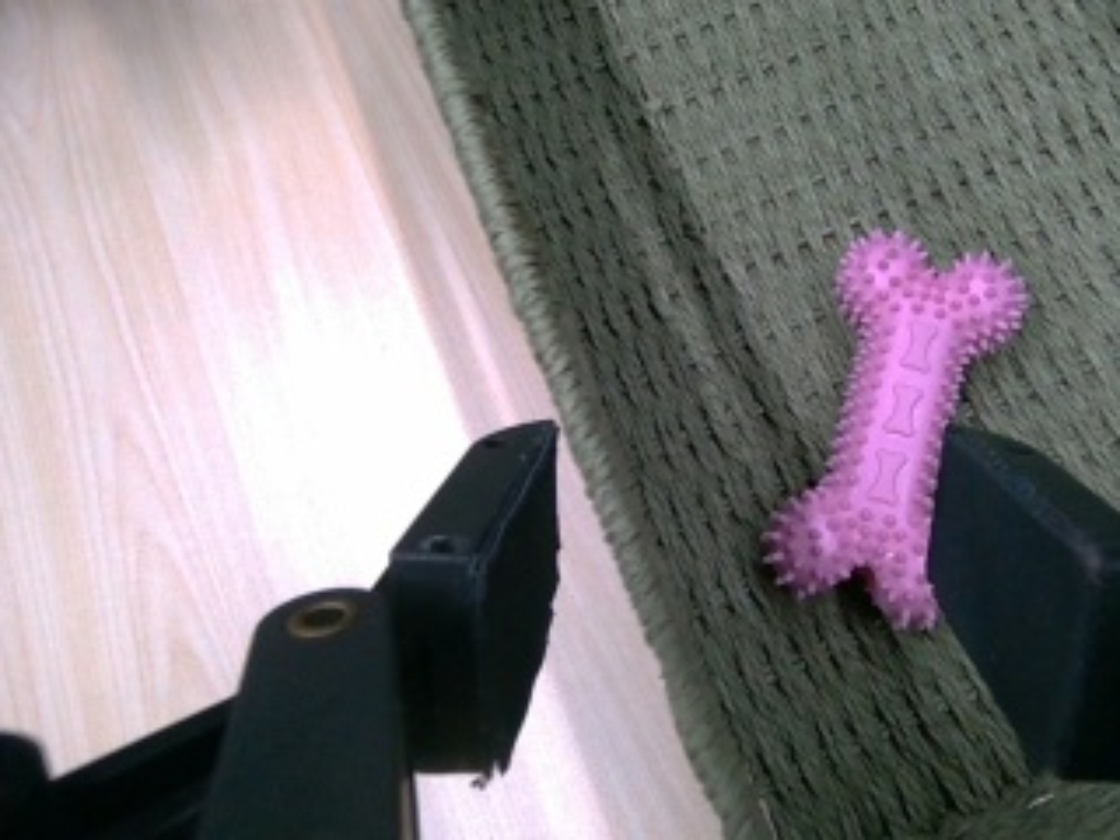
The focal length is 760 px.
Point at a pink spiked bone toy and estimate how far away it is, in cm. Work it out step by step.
Position in the image: (932, 320)
Endpoints: (852, 570), (936, 274)
Apparent size = sqrt((936 - 852)^2 + (570 - 274)^2) = 308 px
Physical size: about 9.4 cm
Distance = focal length * physical size / apparent size = 760 * 9.4 / 308 = 23.2 cm
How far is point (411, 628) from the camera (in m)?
0.071
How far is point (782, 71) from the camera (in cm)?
28.7
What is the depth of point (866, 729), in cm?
22.5
